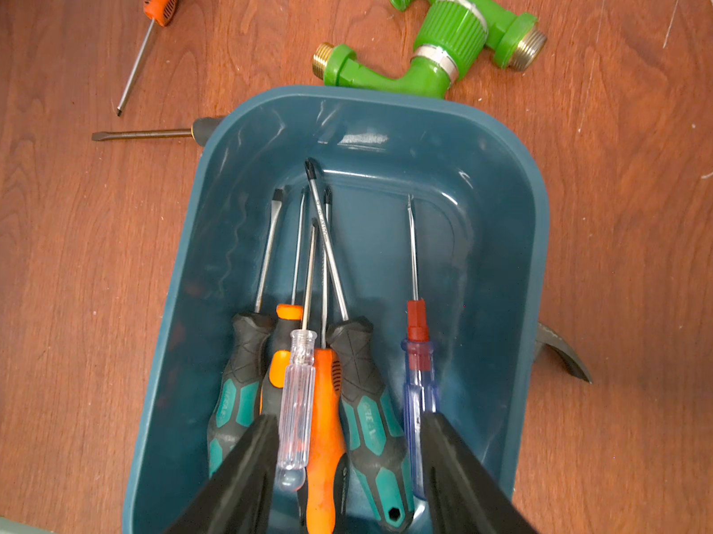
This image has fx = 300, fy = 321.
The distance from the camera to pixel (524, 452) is 0.179 m.
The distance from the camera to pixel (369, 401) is 0.162 m.
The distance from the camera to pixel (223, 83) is 0.224 m.
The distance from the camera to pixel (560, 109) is 0.191 m.
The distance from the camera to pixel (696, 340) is 0.172 m.
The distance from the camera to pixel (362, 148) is 0.177 m.
